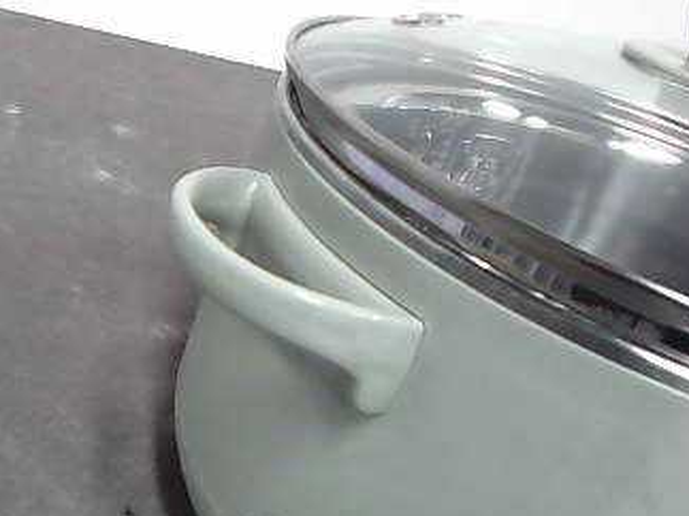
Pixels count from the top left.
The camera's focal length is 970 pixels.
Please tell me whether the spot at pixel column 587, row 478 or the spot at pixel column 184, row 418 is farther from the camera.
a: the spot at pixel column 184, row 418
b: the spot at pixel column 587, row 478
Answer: a
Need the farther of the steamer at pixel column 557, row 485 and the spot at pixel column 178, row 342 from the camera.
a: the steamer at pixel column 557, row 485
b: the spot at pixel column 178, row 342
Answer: b
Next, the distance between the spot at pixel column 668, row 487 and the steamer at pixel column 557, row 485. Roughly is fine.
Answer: 21 millimeters
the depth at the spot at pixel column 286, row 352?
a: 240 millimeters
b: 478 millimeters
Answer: a
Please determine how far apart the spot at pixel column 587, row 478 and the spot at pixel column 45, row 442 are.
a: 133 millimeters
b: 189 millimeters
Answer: b
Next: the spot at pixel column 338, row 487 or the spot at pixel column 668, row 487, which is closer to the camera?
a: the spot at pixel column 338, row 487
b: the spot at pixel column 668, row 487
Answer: b
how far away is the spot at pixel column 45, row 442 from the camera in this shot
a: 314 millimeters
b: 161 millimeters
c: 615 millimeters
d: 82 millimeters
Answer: a
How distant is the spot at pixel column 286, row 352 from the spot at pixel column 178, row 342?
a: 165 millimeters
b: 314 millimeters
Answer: a
